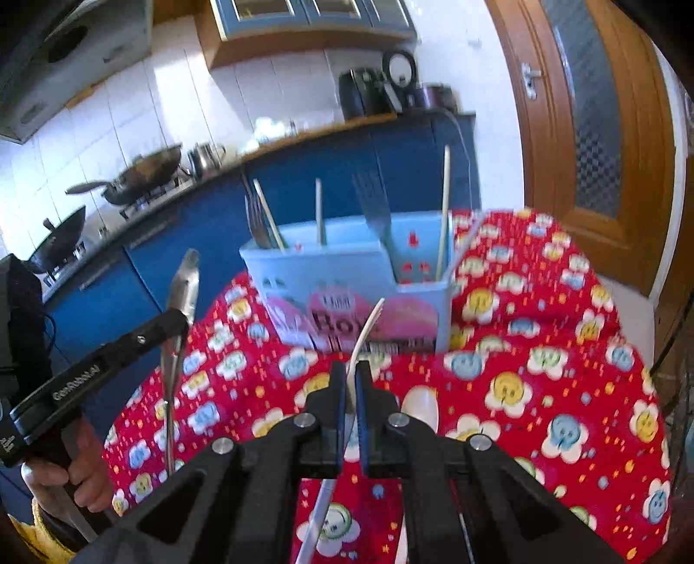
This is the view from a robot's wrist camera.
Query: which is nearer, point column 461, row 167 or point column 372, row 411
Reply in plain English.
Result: I'd say point column 372, row 411.
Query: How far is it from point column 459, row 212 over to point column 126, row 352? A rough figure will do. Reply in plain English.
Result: I'd say 51 centimetres.
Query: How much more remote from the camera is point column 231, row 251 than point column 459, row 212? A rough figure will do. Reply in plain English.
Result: Close to 24 centimetres.
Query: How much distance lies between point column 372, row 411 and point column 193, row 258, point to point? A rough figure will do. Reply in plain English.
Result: Somewhere around 17 centimetres.
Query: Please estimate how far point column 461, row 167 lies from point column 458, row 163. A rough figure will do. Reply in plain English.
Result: Approximately 4 centimetres.
